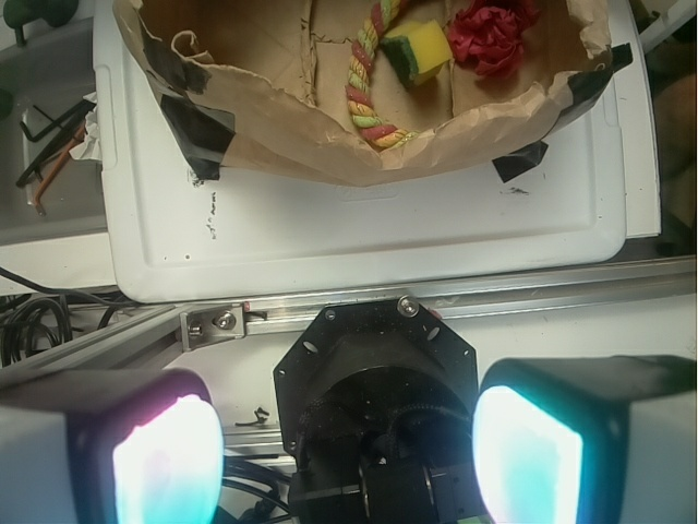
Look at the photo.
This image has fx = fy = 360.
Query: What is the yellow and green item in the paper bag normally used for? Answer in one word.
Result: Cleaning
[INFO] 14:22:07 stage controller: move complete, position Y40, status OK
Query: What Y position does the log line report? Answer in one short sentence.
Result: The log line reports position Y40.
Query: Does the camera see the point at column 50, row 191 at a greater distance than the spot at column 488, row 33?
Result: yes
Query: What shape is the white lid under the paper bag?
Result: A rectangle with rounded corners
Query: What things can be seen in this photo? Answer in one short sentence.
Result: There is a brown paper bag holding a rope, a sponge and a crumpled red item, along with a white lid, black cables, metal rails and two gripper fingers.
